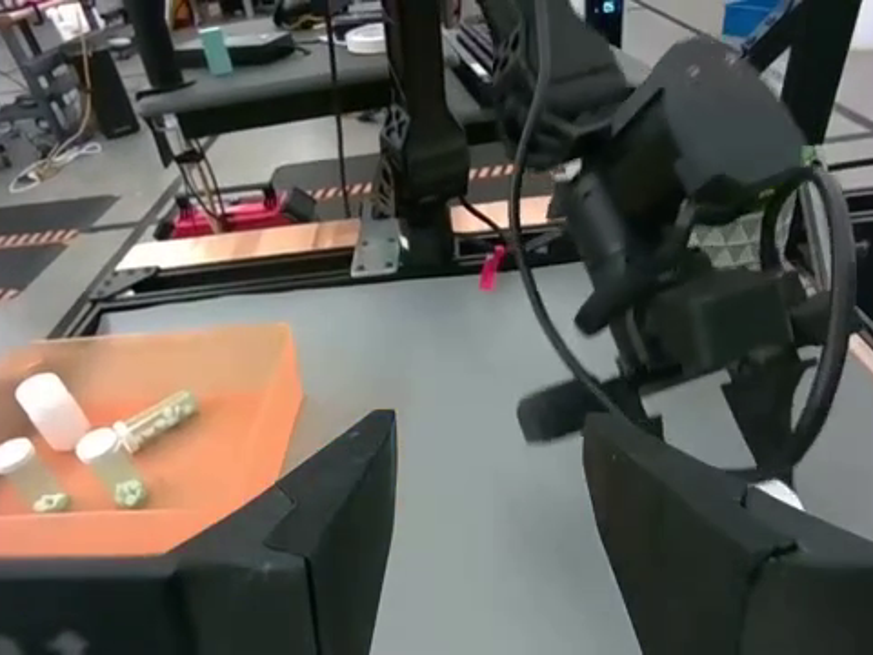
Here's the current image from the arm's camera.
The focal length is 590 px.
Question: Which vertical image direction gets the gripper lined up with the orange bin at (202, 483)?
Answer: Down.

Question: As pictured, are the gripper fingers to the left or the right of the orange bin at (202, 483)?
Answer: Right.

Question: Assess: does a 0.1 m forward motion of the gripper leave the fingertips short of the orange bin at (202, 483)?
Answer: Yep.

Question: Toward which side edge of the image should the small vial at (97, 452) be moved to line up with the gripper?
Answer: Right.

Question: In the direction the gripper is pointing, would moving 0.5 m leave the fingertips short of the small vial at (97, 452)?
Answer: Nope.

